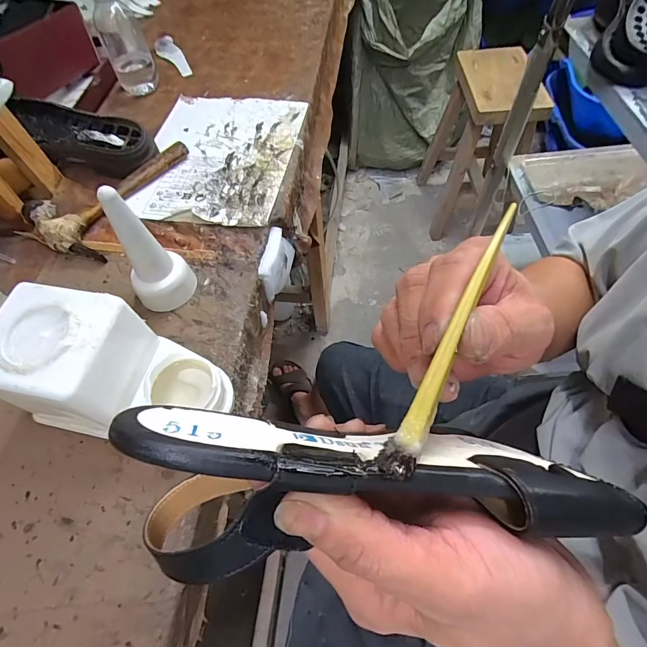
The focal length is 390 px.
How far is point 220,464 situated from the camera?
117 mm

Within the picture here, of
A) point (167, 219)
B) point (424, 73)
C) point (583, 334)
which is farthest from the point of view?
point (424, 73)

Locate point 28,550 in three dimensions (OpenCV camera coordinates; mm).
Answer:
(-268, 206, 342)

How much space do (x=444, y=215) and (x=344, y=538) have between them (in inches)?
51.09

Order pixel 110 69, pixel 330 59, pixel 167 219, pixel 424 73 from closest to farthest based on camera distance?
1. pixel 167 219
2. pixel 110 69
3. pixel 330 59
4. pixel 424 73

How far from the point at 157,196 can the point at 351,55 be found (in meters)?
0.990

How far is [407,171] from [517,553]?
1.559 m

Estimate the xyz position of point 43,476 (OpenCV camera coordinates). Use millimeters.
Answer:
(-277, 152, 375)

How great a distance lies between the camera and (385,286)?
4.241 ft

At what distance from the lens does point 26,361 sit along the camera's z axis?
0.309m

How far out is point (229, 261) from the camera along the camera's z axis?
0.501 meters

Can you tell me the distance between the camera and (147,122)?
663 millimetres

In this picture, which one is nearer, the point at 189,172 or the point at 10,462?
the point at 10,462

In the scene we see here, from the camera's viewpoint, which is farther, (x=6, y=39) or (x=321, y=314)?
(x=321, y=314)

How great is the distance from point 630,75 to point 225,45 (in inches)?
28.09

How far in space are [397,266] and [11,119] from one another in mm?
1048

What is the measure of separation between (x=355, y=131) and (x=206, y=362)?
1.273 m

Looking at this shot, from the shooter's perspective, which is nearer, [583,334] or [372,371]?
[583,334]

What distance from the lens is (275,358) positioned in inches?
45.13

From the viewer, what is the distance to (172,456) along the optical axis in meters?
0.115

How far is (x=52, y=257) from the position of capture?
51.9 centimetres

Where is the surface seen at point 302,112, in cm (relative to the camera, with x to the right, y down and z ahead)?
(-3.6, -35.0, 64.5)

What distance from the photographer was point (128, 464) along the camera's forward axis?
0.375 meters
